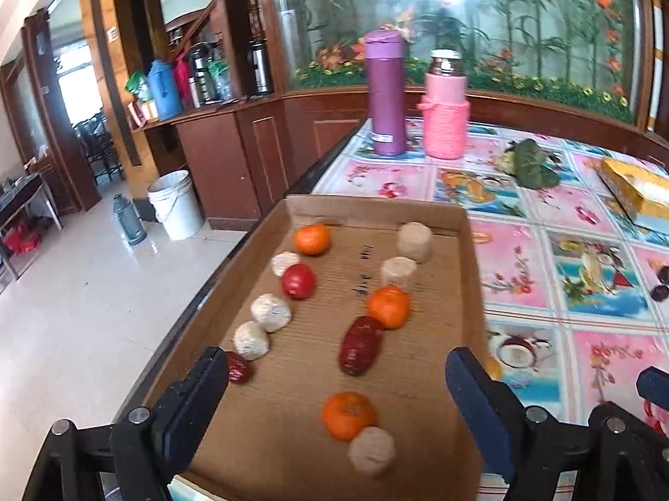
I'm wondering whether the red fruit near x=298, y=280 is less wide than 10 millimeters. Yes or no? no
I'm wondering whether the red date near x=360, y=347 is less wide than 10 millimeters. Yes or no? no
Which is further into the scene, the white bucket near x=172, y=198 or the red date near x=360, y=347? the white bucket
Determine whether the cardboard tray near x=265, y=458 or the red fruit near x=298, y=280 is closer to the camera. the cardboard tray
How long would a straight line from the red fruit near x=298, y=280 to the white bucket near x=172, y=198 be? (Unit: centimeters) 171.1 centimeters
